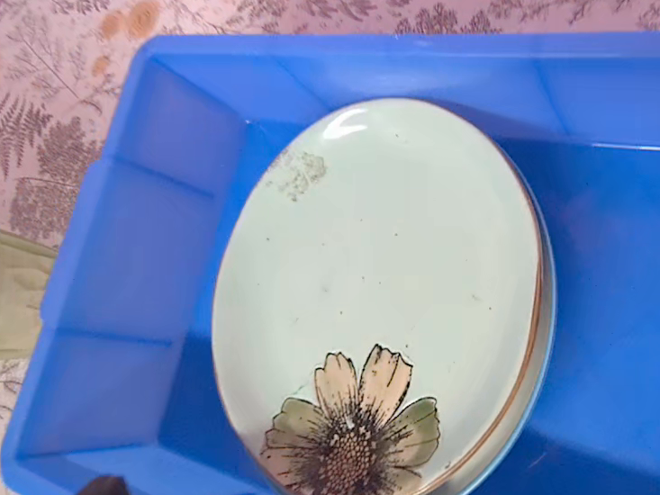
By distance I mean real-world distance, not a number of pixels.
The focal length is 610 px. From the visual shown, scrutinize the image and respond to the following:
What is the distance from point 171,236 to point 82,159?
0.186 metres

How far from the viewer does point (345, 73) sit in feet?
1.064

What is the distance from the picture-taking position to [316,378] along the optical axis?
34.5cm

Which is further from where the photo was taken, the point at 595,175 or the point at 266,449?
the point at 266,449

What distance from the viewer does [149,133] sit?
0.394m

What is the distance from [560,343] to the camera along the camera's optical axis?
1.004 feet

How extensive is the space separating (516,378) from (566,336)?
0.059 metres

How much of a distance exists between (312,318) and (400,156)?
0.099 metres

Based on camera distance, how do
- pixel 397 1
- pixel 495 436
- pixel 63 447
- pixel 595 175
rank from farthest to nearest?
pixel 397 1 > pixel 63 447 > pixel 595 175 > pixel 495 436

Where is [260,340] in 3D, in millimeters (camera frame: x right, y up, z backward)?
(-36, -48, -367)

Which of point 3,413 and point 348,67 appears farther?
point 3,413

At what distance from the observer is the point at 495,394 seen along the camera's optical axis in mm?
270

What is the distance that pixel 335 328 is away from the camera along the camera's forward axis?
1.130 feet

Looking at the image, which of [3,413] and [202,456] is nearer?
[202,456]

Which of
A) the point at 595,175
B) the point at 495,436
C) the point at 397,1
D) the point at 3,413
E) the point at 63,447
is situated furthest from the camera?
the point at 3,413

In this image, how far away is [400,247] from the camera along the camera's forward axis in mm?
334

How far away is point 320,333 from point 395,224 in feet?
0.229

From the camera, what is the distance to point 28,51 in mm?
640

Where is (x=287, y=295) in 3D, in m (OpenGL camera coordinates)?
(-0.022, -0.025, -0.368)

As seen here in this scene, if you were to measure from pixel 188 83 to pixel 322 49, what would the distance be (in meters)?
0.133

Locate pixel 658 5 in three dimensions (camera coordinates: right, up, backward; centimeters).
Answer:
(18.9, 13.0, -31.3)

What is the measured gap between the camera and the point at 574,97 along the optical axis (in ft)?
0.884

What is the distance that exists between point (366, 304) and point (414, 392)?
0.176 feet
